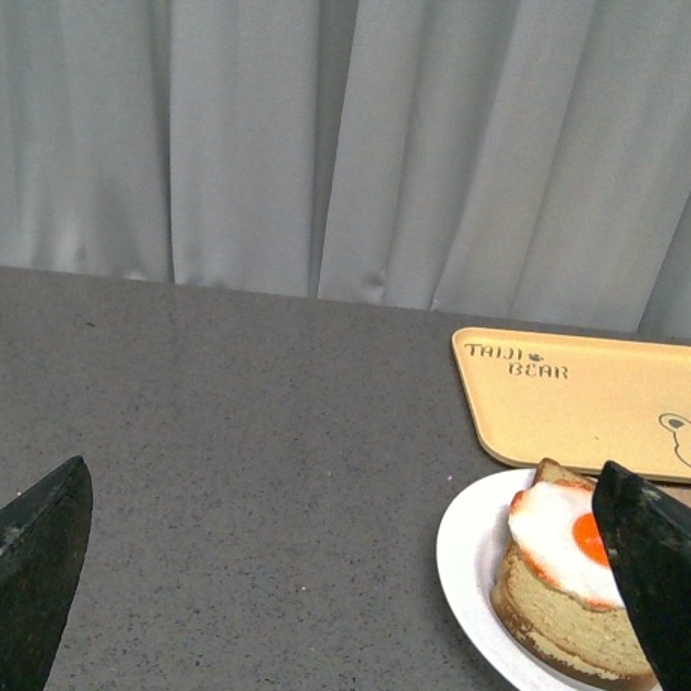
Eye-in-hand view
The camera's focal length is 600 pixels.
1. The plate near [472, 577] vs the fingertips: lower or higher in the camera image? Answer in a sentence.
In the camera image, the plate near [472, 577] appears lower than the fingertips.
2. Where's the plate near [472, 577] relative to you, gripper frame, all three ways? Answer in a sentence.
11.4 cm to the right, 24.6 cm down and 19.1 cm forward to get there.
